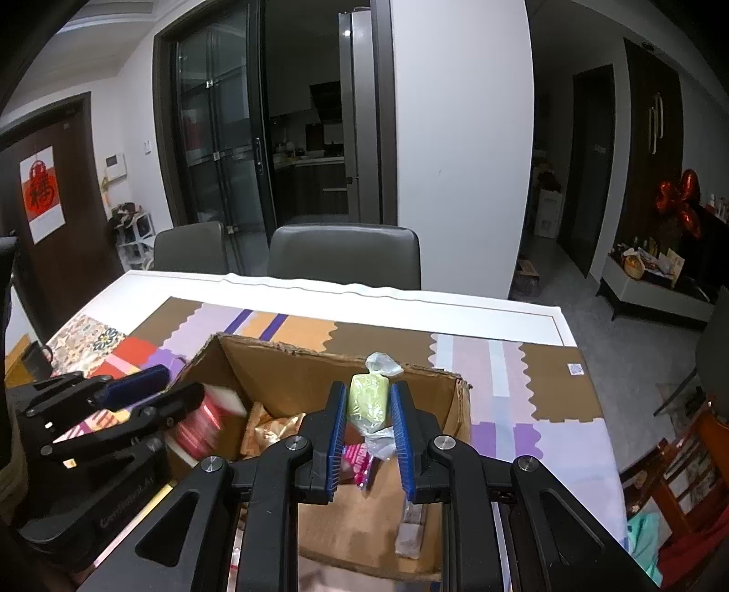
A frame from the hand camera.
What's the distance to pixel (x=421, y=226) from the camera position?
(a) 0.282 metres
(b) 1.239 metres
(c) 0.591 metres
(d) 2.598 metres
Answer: (b) 1.239 metres
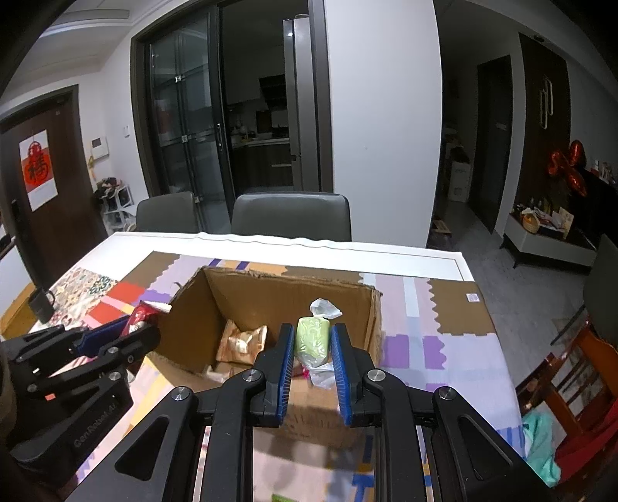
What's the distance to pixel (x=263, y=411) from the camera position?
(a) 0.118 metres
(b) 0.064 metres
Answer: (b) 0.064 metres
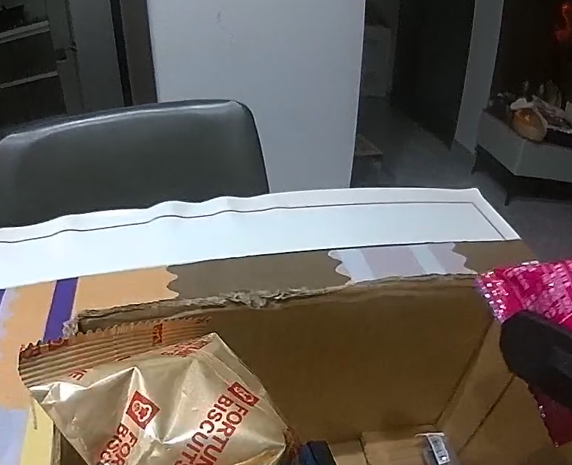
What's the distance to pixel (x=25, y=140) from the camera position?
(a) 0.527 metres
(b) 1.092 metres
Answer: (a) 0.527 metres
